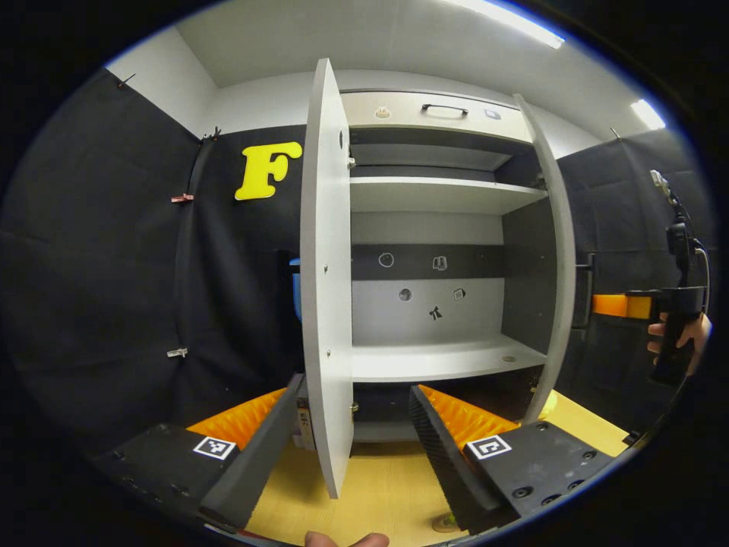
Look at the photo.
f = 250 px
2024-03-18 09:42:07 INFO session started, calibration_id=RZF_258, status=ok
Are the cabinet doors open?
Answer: Yes, they're open.
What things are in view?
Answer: A cabinet, a yellow letter, black curtains, clips, gripper jaws, ceiling lights and a hand
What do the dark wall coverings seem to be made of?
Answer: They seem to be made of black fabric.
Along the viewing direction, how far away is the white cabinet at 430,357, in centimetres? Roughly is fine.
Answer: 57
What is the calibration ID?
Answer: RZF_258
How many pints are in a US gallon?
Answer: 8 pints
